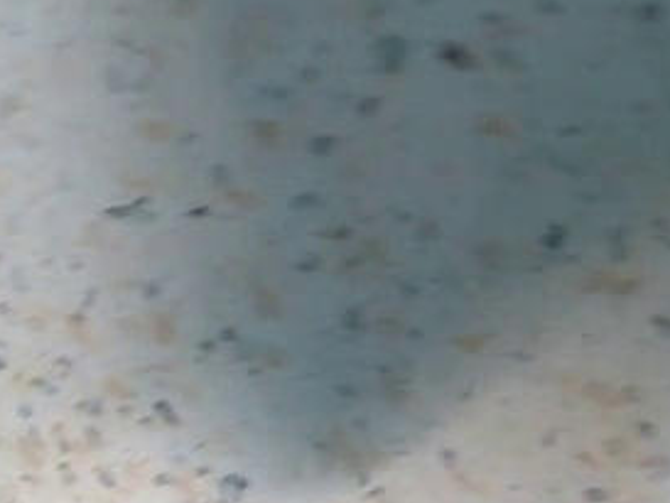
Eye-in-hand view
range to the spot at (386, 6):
3.1 inches
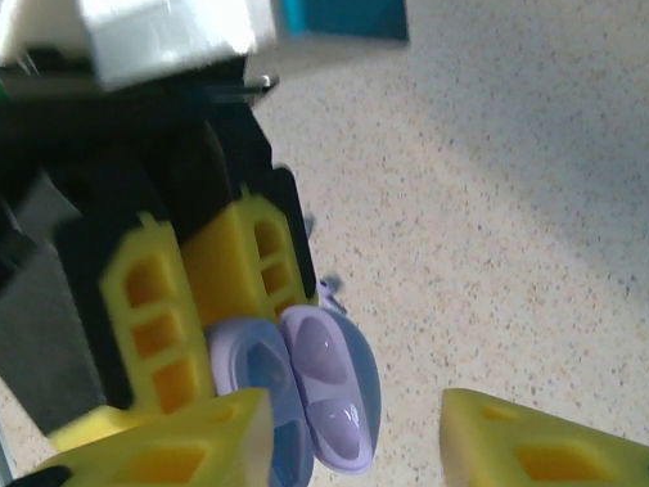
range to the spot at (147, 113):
4.4 inches
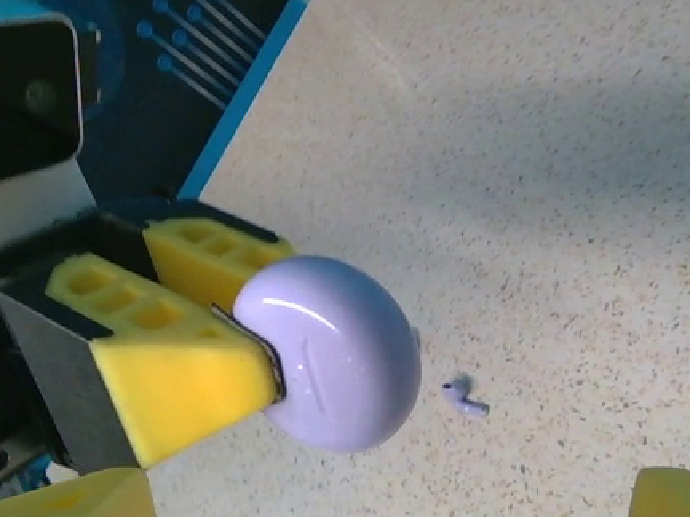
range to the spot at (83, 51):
6.9 inches
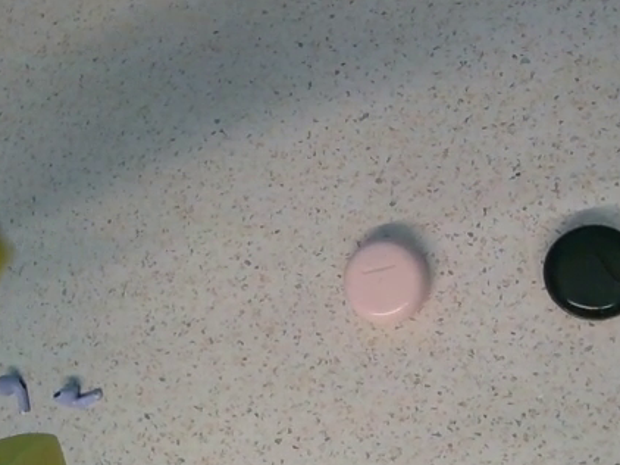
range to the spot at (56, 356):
16.8 inches
